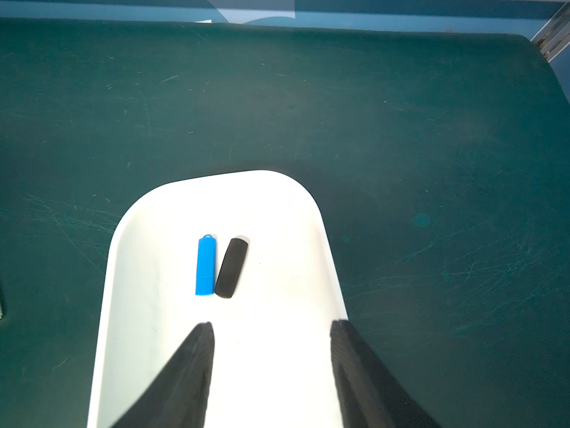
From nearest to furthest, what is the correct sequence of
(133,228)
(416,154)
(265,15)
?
1. (133,228)
2. (416,154)
3. (265,15)

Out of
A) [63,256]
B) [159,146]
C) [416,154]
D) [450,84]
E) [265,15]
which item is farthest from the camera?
[265,15]

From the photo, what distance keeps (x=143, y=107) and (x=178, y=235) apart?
0.662 ft

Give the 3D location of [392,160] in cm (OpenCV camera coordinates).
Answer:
(13.5, -6.4, 31.6)

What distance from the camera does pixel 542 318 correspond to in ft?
0.835

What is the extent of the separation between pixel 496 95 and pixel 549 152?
10.2 centimetres

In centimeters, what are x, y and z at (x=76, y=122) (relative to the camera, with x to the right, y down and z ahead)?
(-28.7, -11.7, 30.3)

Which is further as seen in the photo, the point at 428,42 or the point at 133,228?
the point at 428,42

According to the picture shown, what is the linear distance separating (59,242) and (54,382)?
12.4cm

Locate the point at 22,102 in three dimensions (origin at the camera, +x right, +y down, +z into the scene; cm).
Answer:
(-37.8, -14.9, 30.8)

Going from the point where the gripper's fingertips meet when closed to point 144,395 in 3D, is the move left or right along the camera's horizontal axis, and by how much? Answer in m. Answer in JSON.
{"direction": "left", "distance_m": 0.029}

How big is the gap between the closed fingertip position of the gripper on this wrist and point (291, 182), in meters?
0.135

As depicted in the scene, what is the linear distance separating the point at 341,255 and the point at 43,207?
1.118ft

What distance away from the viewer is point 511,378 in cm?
23.2

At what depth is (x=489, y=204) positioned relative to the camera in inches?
11.85

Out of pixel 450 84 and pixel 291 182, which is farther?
pixel 450 84

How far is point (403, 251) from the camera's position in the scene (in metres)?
0.270

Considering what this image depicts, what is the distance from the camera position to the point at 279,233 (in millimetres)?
260

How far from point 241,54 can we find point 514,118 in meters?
0.411

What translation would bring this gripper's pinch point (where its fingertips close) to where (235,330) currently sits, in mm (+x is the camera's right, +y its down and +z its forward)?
(-39, 53, 126)

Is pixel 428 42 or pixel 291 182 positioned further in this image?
pixel 428 42

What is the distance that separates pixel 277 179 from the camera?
0.213 metres

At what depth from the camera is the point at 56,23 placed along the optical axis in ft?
1.259

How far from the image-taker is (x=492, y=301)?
0.257 metres

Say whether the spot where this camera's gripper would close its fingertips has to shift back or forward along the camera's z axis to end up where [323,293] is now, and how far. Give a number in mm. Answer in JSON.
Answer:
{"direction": "forward", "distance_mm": 108}

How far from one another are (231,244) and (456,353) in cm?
22.9

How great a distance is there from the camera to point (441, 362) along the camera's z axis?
232 mm
